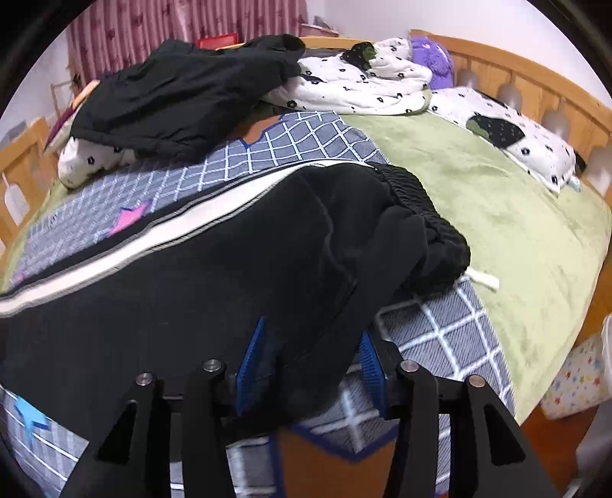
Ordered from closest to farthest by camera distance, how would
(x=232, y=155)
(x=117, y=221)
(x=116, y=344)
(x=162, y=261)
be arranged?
(x=116, y=344)
(x=162, y=261)
(x=117, y=221)
(x=232, y=155)

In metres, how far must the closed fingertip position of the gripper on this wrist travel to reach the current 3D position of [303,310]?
0.020

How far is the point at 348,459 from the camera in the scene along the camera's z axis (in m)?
0.106

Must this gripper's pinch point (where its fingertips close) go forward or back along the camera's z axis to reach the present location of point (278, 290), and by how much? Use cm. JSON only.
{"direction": "forward", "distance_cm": 2.9}

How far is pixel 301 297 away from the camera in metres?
0.152

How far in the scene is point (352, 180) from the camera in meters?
0.190

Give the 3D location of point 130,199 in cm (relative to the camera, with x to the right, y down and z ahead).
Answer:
(-33.7, -11.5, 33.7)

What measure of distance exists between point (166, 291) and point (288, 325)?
0.370 feet

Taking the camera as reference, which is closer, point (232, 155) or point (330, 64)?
point (232, 155)

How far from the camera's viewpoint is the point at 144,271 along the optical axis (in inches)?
7.75

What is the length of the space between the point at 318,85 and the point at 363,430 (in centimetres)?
70.6

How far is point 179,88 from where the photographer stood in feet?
1.053

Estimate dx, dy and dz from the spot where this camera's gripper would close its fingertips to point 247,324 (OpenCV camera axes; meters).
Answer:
(-0.043, 0.006, 0.020)

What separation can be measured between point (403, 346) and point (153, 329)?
19.6 cm

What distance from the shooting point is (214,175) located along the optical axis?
347mm

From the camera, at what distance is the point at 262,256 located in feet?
0.584

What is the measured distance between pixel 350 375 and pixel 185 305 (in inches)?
5.27

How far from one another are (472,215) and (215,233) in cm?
31.1

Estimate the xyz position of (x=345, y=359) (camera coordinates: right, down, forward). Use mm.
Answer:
(20, 57, 127)

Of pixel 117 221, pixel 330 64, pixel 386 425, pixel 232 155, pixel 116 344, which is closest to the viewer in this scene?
pixel 386 425

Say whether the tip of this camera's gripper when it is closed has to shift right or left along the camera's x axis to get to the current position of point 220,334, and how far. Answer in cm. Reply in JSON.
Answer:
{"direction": "left", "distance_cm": 6.3}

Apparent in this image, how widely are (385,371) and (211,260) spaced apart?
0.535ft

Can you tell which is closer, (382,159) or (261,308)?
(261,308)

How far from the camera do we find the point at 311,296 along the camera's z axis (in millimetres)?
150

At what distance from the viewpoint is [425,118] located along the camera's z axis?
57.3 centimetres

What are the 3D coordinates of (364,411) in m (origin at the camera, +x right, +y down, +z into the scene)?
(0.035, 0.098, 0.129)

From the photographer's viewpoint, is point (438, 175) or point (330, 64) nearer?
point (438, 175)
